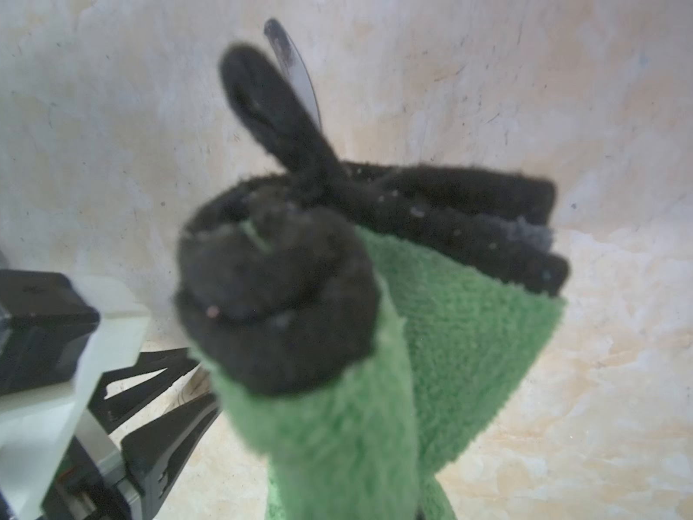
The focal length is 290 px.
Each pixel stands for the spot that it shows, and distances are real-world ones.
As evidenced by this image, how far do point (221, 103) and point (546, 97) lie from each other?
0.175 metres

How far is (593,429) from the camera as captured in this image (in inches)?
6.01

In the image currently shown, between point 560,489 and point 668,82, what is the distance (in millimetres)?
206

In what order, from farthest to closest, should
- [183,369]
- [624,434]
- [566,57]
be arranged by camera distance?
1. [183,369]
2. [624,434]
3. [566,57]

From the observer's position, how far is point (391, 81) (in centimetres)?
15.1

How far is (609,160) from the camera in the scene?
0.421 feet

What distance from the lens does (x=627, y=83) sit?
0.122 m

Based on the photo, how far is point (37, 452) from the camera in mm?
111

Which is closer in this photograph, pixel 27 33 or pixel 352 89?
pixel 352 89

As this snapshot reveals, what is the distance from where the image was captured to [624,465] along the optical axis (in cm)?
15.1

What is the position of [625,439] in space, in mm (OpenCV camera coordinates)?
(155, 93, 148)

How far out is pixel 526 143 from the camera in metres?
0.138

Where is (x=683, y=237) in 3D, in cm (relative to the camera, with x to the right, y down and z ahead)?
(15.4, -1.0, 12.4)

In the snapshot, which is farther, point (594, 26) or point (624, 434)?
point (624, 434)

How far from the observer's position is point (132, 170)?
0.217m

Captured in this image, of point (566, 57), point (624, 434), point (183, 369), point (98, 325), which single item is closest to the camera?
point (98, 325)

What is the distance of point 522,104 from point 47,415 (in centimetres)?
22.4

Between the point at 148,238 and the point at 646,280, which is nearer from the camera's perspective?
the point at 646,280

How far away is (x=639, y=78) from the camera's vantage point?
4.73 inches

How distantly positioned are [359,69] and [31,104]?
0.246m

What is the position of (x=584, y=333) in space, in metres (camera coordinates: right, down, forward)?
(0.126, 0.036, 0.145)

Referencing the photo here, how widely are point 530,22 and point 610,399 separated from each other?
180mm

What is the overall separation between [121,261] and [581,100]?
0.311 meters
